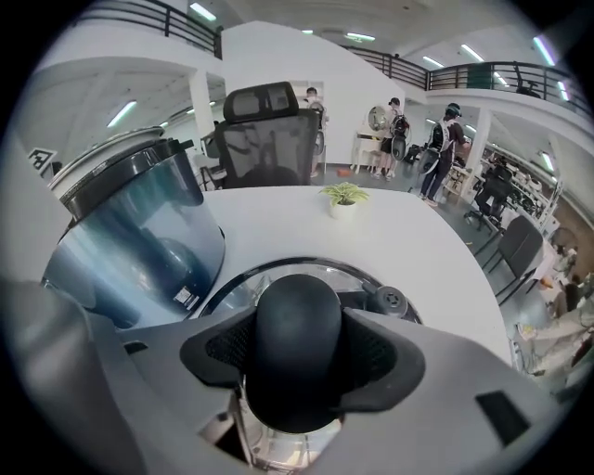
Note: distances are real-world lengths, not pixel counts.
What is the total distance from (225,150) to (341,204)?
69.5cm

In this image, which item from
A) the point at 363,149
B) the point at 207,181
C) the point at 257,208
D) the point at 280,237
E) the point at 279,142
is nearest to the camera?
the point at 280,237

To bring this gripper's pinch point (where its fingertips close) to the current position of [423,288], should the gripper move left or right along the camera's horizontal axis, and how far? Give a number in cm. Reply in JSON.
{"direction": "right", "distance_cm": 19.2}

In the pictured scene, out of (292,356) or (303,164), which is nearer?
(292,356)

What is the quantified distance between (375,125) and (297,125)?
325.5 centimetres

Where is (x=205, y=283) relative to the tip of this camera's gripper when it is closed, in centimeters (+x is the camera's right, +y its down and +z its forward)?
(-12.9, 1.0, 6.6)

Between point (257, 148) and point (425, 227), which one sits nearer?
point (425, 227)

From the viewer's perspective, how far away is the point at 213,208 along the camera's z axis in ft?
1.213

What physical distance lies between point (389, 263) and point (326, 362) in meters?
0.191

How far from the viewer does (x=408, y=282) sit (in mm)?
176

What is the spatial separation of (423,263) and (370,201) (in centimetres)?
20.7

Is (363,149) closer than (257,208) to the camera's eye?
No

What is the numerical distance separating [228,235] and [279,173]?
0.507 meters

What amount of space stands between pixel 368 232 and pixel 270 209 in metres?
0.226

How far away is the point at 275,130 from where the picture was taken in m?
0.557

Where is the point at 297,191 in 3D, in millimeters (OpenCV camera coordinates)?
(-10, -141, 400)

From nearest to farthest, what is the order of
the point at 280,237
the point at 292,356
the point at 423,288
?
the point at 292,356, the point at 423,288, the point at 280,237

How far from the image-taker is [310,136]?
0.568m

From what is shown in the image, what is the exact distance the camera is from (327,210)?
32.0 centimetres

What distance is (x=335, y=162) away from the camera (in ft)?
10.343

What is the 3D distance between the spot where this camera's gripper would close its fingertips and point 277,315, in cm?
3.4

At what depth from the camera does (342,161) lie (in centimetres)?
313.5

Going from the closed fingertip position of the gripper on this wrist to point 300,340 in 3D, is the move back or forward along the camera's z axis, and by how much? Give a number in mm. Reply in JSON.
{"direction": "back", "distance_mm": 38}

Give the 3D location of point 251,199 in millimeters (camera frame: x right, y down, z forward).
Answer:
(-142, -113, 380)

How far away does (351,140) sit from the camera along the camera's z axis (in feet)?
9.081

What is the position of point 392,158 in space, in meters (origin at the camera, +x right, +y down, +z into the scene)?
(1.977, -1.768, 2.488)

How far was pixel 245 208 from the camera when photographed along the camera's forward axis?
0.349 meters
